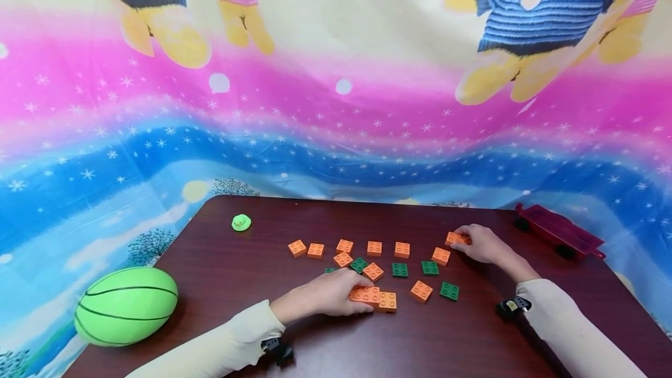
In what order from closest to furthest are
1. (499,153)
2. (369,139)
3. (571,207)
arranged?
(369,139) → (499,153) → (571,207)

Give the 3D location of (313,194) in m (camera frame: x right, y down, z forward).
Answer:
(-0.076, 0.017, 0.701)

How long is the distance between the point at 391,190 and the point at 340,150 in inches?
8.19

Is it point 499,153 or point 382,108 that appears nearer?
point 382,108

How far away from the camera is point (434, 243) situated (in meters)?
0.608

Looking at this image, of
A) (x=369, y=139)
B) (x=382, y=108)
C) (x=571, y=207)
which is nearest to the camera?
(x=382, y=108)

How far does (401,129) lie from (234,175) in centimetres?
46.7

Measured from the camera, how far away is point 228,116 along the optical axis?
0.534 meters

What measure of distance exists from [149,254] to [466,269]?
28.73 inches

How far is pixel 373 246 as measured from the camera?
0.577 metres

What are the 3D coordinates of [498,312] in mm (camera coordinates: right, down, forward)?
(291, 251, 462)

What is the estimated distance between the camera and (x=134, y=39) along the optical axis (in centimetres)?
44.0

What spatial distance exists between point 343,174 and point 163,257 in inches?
18.68

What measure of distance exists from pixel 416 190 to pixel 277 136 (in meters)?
0.395

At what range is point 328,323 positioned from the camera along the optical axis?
0.470 m

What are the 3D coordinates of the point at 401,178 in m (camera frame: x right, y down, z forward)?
(0.149, -0.030, 0.613)

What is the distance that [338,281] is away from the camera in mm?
421

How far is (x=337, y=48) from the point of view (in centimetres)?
39.9

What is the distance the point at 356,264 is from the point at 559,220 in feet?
1.709

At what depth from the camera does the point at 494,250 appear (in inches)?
18.46

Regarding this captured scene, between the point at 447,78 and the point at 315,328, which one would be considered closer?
the point at 447,78

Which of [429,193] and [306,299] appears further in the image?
[429,193]

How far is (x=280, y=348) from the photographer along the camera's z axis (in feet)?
1.248
